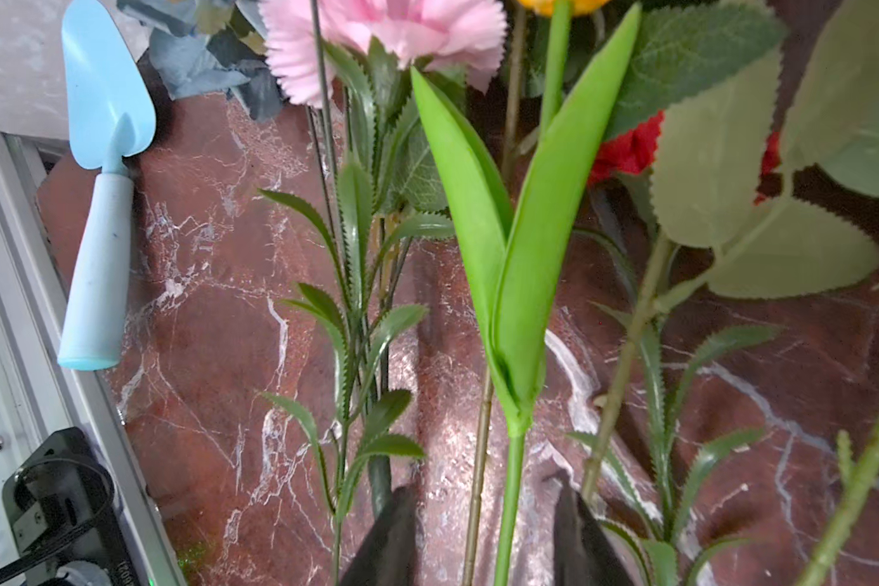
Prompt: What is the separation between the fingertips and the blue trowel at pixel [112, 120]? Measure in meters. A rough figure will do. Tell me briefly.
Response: 0.30m, roughly.

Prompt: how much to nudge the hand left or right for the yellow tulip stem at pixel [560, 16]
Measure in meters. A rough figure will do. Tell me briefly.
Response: Best guess: 0.02m right.

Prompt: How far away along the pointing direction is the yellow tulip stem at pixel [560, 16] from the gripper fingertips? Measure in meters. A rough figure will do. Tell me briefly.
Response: 0.07m more.

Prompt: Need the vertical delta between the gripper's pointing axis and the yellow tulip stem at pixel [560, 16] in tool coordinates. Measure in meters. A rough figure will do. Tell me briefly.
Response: Should be 0.09m up.

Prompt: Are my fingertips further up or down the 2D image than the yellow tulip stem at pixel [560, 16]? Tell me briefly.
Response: In the 2D image, the fingertips appear further down.

